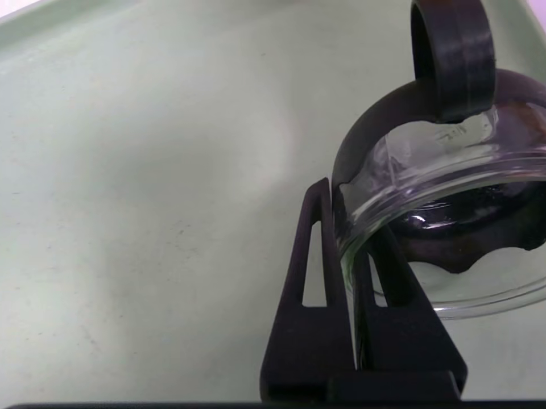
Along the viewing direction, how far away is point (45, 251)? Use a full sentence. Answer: By my estimate, point (45, 251) is 16.8 cm from the camera.
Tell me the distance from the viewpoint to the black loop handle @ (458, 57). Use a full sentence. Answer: In this image, the depth of the black loop handle @ (458, 57) is roughly 8.4 cm.
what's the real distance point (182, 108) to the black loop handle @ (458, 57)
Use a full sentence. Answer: A string stretched from point (182, 108) to the black loop handle @ (458, 57) would measure 11.9 cm.
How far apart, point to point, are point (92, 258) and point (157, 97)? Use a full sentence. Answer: The distance of point (92, 258) from point (157, 97) is about 7.6 cm.
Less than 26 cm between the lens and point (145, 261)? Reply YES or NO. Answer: YES
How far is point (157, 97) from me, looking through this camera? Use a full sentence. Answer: In this image, the depth of point (157, 97) is roughly 17.0 cm.
